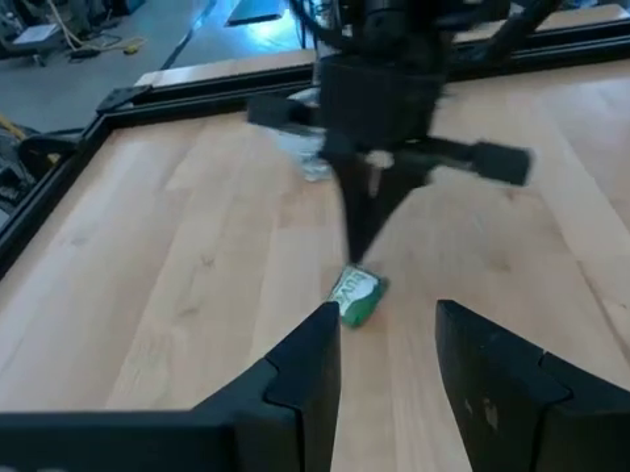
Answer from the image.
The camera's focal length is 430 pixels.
1. At what distance from the camera does point (115, 404) appear? (in millimeters)
Roughly 287 millimetres from the viewpoint.
2. is the camera less than 140 millimetres away from point (421, 138)
Reply YES or NO.
NO
3. Camera-to-point (563, 312) range? (in millimeters)
It's about 265 millimetres away.
4. distance camera point (418, 155)
(in millimeters)
Maybe 242 millimetres.
5. Please verify whether the lens is less than 650 millimetres from point (169, 176). Reply YES or NO.
YES
6. What's farther from the viewpoint: point (533, 321) or point (170, 354)?
I'd go with point (170, 354).
